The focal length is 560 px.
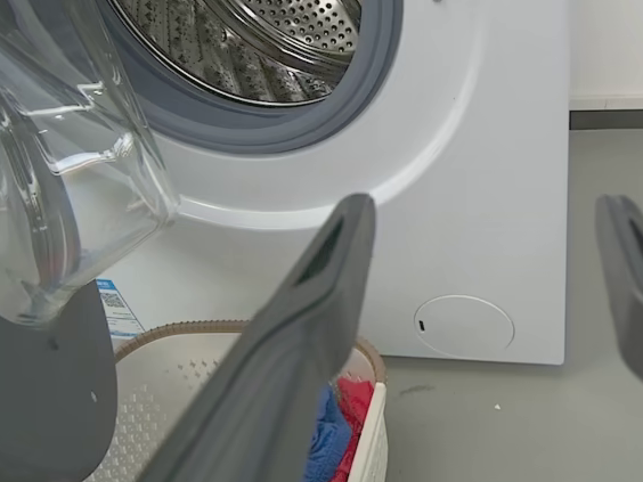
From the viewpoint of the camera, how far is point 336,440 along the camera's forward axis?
21.17 inches

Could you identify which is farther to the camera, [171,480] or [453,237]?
[453,237]

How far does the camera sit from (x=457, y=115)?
0.460 metres

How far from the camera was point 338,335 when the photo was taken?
9.2cm

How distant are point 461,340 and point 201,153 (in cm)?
34.8

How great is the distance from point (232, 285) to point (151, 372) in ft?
0.390

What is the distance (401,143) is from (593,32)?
638 millimetres

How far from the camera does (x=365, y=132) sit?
524 millimetres

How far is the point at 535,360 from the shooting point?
2.090 feet

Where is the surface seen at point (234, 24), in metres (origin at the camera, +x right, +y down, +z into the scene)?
(-0.134, -0.335, 0.898)

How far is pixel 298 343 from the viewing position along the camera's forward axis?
84 mm

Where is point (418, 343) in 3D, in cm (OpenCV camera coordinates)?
(11.4, 12.2, 67.7)

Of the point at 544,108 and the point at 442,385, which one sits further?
the point at 442,385

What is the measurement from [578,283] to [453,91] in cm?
43.0

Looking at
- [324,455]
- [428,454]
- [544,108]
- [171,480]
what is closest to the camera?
[171,480]

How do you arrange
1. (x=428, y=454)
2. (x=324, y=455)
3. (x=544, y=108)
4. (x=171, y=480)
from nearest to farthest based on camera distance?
(x=171, y=480), (x=544, y=108), (x=324, y=455), (x=428, y=454)

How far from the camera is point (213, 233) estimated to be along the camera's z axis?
0.652m

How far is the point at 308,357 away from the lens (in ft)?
0.277

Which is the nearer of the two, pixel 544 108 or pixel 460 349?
pixel 544 108

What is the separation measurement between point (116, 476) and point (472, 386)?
377 millimetres

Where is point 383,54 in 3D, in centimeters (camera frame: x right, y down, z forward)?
(4.9, -15.7, 46.2)

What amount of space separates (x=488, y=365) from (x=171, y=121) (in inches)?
18.03

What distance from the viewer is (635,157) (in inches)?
36.71
